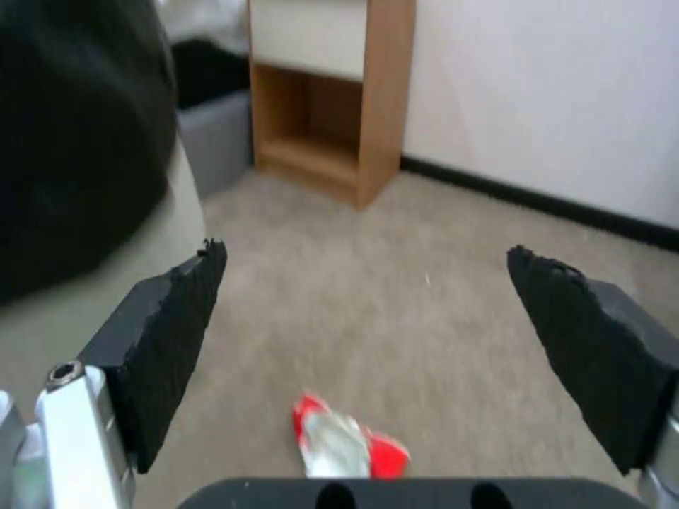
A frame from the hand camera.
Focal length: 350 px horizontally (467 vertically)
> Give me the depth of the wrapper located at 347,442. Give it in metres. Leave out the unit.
0.441
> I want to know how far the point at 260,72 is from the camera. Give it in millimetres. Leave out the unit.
1059
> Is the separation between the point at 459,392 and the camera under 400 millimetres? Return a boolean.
false
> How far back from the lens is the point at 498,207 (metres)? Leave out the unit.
1.059
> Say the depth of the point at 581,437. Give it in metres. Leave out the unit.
0.514
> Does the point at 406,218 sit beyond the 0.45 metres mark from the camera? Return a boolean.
true
